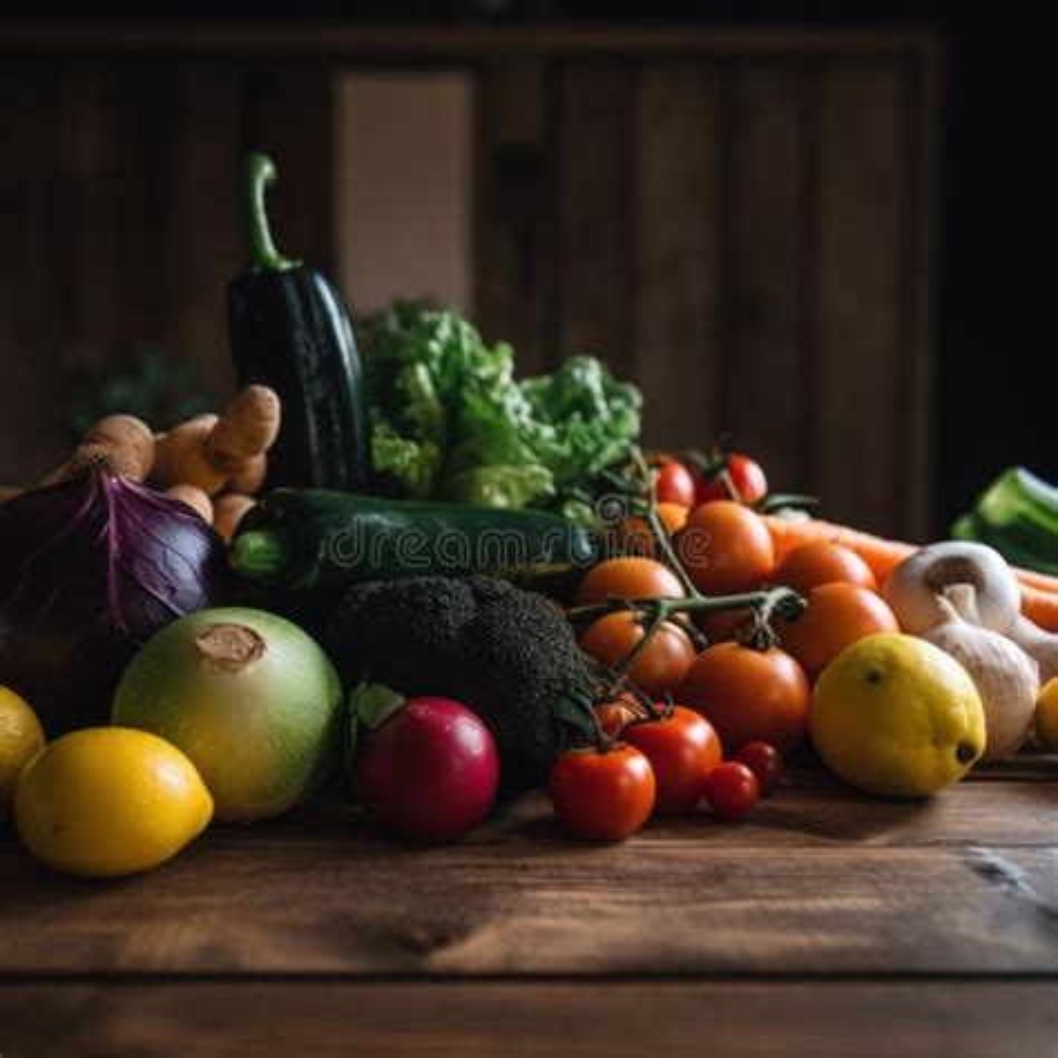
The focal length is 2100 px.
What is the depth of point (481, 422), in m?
1.191
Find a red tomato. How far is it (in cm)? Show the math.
Location: (748, 695)
Edges: (688, 670), (806, 719)
Size in the image = sqrt((806 - 688)^2 + (719 - 670)^2) = 128 px
Physical size ≈ 5.6 cm
Distance from the camera = focal length * physical size / size in the image = 2100 * 5.6 / 128 = 91.9 cm
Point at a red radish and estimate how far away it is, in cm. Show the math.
Location: (427, 771)
Edges: (376, 824), (476, 715)
Size in the image = sqrt((476 - 376)^2 + (824 - 715)^2) = 148 px
Physical size ≈ 5.8 cm
Distance from the camera = focal length * physical size / size in the image = 2100 * 5.8 / 148 = 82.3 cm
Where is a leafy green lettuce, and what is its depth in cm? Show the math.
Location: (485, 414)
Edges: (367, 380), (626, 456)
Size in the image = sqrt((626 - 367)^2 + (456 - 380)^2) = 270 px
Physical size ≈ 15.7 cm
Distance from the camera = focal length * physical size / size in the image = 2100 * 15.7 / 270 = 122.1 cm
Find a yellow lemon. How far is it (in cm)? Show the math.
Location: (110, 802)
Edges: (16, 809), (210, 797)
Size in the image = sqrt((210 - 16)^2 + (809 - 797)^2) = 194 px
Physical size ≈ 7.1 cm
Distance from the camera = focal length * physical size / size in the image = 2100 * 7.1 / 194 = 76.9 cm
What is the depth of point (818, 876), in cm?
78.6
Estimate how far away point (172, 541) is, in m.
0.920
